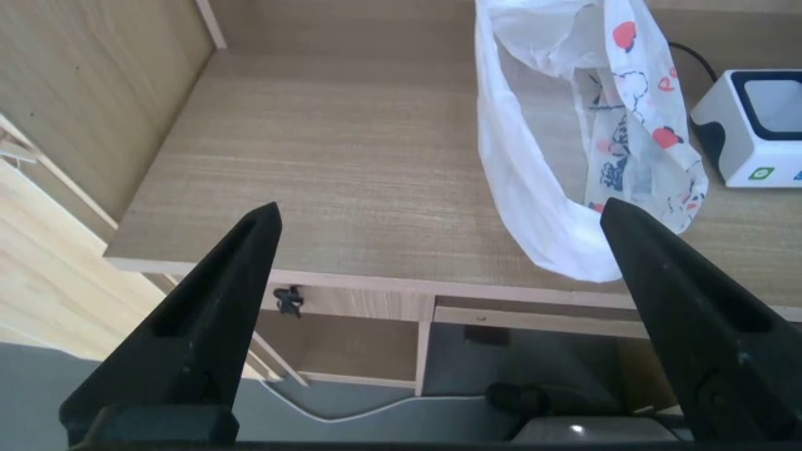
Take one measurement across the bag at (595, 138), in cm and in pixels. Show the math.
Physical span ~ 20.3 cm
Endpoints: (478, 143), (688, 135)
Span in pixels = sqrt((688 - 478)**2 + (143 - 135)**2) = 210 px
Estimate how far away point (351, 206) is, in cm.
41.3
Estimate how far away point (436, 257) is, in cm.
38.1
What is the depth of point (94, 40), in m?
0.377
